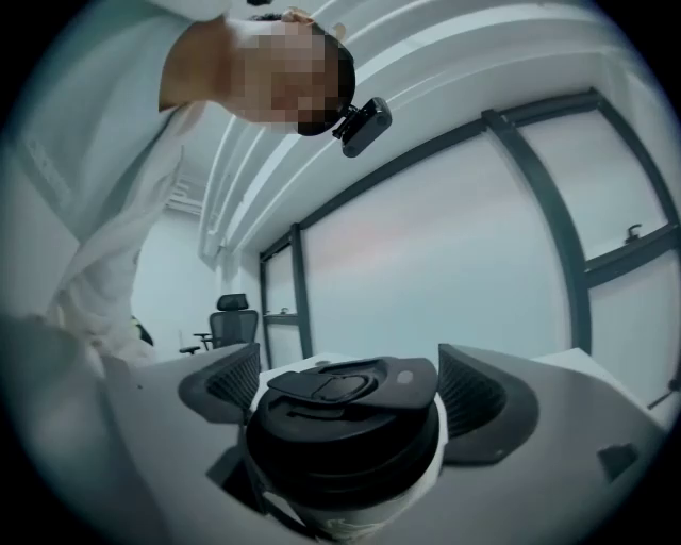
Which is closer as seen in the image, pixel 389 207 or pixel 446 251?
pixel 446 251

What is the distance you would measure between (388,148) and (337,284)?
1.016 meters

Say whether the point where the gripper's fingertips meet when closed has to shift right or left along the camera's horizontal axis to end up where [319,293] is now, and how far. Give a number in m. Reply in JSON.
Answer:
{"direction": "left", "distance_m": 0.199}

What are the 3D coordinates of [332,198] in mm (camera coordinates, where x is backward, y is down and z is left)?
(-1298, -628, 92)

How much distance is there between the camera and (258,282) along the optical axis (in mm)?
2197

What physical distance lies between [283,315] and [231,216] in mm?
1279

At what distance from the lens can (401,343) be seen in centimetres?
87.4

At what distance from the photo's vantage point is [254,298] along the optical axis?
2124mm

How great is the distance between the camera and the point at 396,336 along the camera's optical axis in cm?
90.1

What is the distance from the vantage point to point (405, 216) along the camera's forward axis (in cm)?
89.7

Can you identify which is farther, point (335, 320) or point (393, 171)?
point (335, 320)

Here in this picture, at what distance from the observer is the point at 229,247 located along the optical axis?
2.239m

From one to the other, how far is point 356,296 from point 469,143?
1199mm

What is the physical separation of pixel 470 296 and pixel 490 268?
0.518 feet

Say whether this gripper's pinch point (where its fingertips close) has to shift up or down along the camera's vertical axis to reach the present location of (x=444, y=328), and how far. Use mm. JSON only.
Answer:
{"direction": "down", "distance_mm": 234}

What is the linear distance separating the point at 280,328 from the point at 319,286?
0.881 meters

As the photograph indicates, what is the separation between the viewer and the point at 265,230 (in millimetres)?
1671

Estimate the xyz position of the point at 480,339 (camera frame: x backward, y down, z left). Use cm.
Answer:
(-59.2, 31.6, -64.7)

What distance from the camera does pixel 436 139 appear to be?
2.367 ft

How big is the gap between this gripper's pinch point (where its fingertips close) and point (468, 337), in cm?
84.9

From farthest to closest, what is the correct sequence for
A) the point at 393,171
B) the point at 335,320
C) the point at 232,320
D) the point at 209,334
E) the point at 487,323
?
the point at 209,334, the point at 232,320, the point at 335,320, the point at 393,171, the point at 487,323

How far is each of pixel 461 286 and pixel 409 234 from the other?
40.0 centimetres

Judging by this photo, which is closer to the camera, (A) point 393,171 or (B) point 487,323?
(B) point 487,323

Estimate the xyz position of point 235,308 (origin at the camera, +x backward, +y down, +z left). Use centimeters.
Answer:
(-151.8, 38.5, 115.1)

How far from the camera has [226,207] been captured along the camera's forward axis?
140.6 cm

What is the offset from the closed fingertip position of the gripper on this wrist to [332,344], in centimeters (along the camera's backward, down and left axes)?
(-115.6, 54.3, 8.2)

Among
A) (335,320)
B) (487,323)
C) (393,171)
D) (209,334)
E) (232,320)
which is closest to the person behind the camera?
(487,323)
